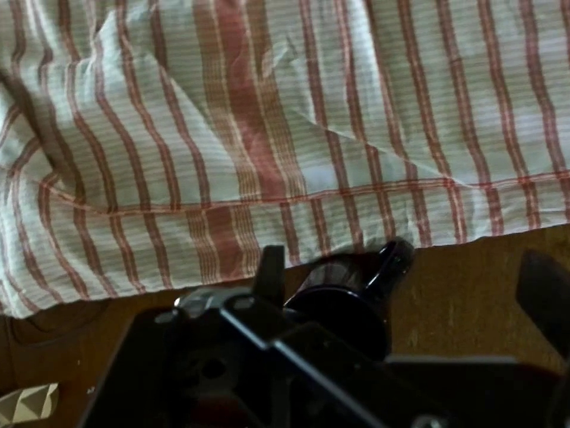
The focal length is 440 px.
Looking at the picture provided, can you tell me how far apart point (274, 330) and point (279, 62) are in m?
0.299

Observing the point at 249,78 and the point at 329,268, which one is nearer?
the point at 329,268

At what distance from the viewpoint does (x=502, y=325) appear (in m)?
0.357

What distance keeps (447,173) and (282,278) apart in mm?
240

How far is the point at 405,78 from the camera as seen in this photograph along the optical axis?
1.106 feet

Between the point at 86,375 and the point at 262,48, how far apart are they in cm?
36.7

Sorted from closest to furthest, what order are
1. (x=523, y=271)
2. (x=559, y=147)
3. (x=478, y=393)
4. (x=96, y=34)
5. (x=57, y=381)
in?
(x=478, y=393), (x=523, y=271), (x=559, y=147), (x=96, y=34), (x=57, y=381)

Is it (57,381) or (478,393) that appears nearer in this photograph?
(478,393)

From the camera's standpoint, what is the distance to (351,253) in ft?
1.225

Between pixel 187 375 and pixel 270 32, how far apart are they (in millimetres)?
314

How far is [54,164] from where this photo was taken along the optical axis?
1.367 feet

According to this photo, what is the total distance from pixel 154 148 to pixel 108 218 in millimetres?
75

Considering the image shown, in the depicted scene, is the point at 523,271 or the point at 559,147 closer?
the point at 523,271

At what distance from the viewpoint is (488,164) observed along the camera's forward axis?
0.330m

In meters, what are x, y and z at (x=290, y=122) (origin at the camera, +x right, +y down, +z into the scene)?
(0.005, -0.076, 0.365)

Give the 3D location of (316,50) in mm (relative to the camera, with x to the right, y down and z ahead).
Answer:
(26, -133, 355)

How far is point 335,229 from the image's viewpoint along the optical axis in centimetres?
37.6

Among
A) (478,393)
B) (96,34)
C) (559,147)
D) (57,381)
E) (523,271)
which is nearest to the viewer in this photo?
(478,393)

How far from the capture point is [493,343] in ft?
1.184

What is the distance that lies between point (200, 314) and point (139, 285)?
31.7 centimetres

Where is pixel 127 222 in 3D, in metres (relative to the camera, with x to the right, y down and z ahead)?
(-0.140, 0.008, 0.404)

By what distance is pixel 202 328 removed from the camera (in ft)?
0.373

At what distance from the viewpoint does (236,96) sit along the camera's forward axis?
0.368 m
